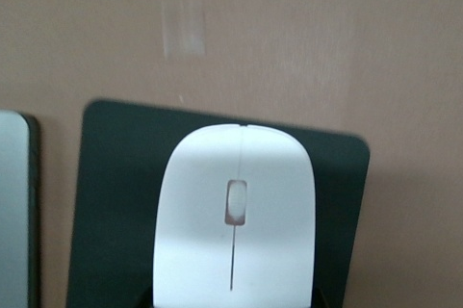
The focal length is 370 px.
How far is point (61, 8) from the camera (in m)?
0.207
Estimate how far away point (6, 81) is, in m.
0.213
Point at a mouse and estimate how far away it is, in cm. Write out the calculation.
Position in the image: (235, 251)
Edge pixels: (153, 257), (314, 257)
Apparent size = 314 - 153 = 161 px
True size: about 5.9 cm
Distance from the camera = focal length * true size / apparent size = 370 * 5.9 / 161 = 13.6 cm
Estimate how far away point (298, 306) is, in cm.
13.5
